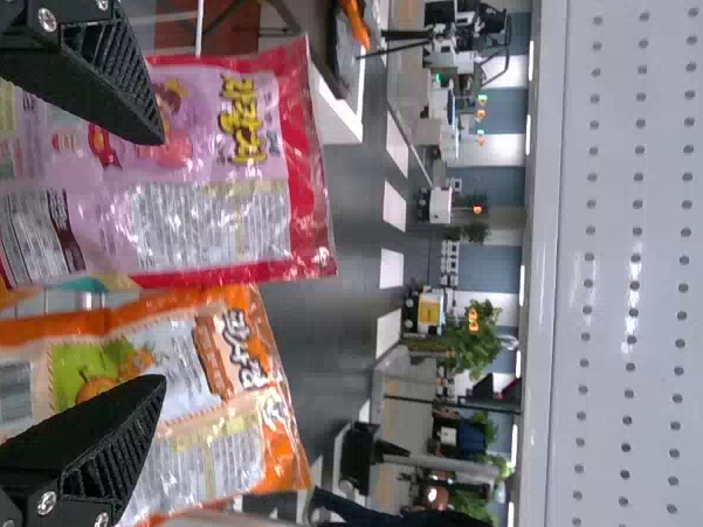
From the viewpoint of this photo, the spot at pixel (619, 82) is 11 inches away.
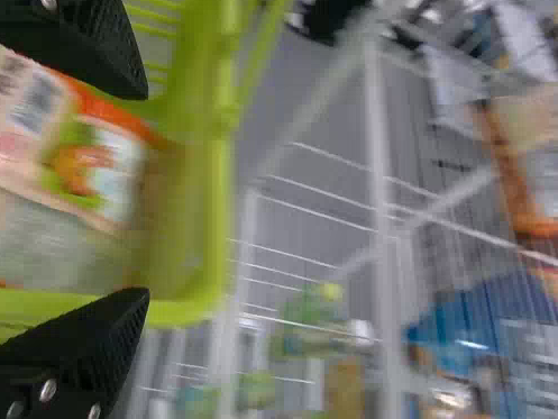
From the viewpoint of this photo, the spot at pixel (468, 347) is 16 inches away.
